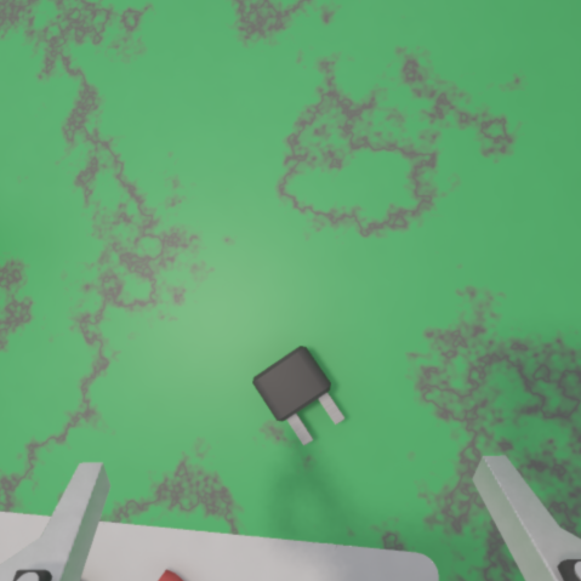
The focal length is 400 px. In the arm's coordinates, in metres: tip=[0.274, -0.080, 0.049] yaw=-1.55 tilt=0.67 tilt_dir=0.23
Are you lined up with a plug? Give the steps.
Plug: pixel (296, 389)
Spot straight below the gripper: (305, 403)
Gap right in the picture ≈ -0.005 m
Gap up in the picture ≈ 0.007 m
Picture right, in the arm's axes = (cos(yaw), sin(yaw)) = (cos(-1.55), sin(-1.55)) = (0.021, -1.000)
Picture up, in the arm's axes = (-sin(yaw), cos(yaw)) = (1.000, 0.021)
Move = gap right × picture right + gap up × picture up = -0.005 × (0.021, -1.000) + 0.007 × (1.000, 0.021) = (0.007, 0.005) m
Target = tip + move = (0.274, -0.080) + (0.007, 0.005) = (0.281, -0.075) m
Length of the move = √(0.007² + 0.005²) = 0.009 m
Lined up (within 0.02 m)? 0.009 < 0.02, so yes
